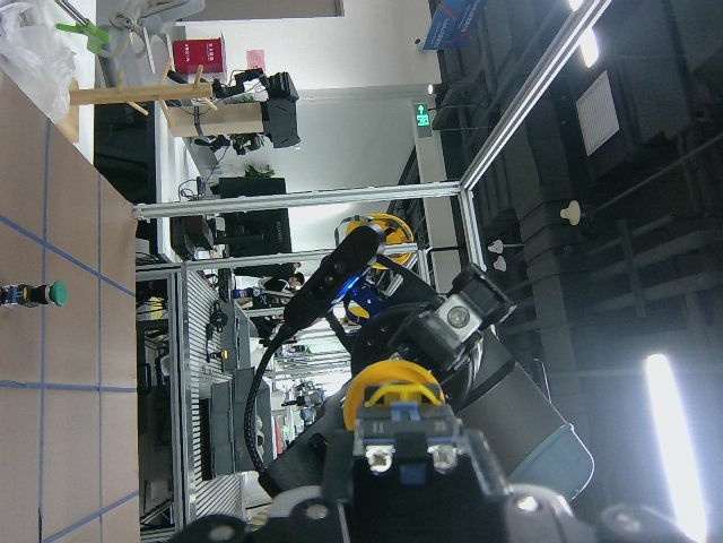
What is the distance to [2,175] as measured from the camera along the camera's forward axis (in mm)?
785

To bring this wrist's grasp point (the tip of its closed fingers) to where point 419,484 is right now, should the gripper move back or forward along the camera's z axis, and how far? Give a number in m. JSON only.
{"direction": "back", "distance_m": 0.030}

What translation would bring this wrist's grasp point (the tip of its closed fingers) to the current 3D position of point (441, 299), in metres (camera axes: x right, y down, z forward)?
(0.031, -0.043, 0.139)

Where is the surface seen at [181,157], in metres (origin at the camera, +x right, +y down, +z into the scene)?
(-0.863, -0.544, 2.467)

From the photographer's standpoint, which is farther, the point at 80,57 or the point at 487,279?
the point at 80,57

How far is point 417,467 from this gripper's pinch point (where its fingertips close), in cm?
3.7

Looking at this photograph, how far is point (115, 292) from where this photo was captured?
1.22 metres

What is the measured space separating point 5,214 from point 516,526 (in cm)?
89.7

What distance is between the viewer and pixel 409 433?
136 mm

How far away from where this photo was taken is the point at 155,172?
2106 mm

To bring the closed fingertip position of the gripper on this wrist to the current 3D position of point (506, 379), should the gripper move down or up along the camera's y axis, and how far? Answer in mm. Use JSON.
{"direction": "down", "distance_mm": 23}

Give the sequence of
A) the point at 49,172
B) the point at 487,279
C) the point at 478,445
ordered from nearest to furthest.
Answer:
the point at 478,445 < the point at 487,279 < the point at 49,172

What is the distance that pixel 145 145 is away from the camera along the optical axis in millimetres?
2139

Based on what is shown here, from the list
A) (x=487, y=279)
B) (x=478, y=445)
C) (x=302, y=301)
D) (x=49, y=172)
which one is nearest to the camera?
(x=478, y=445)

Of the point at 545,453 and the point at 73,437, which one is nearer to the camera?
the point at 545,453

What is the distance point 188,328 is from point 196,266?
240mm

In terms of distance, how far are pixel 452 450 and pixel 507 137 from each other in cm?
111.2

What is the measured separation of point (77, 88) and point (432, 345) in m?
1.19

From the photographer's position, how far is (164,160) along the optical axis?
85.45 inches

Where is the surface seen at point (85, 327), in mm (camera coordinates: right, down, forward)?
(-551, 106, 1033)

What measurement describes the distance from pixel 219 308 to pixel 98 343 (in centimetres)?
139.9

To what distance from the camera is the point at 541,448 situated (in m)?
0.39

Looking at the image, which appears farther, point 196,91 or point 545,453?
point 196,91

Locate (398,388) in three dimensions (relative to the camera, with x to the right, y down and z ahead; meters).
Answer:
(0.011, 0.038, 0.173)

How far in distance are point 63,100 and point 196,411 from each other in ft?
4.07

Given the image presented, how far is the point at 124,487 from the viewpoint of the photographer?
116.4 centimetres

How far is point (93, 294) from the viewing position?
108.4 cm
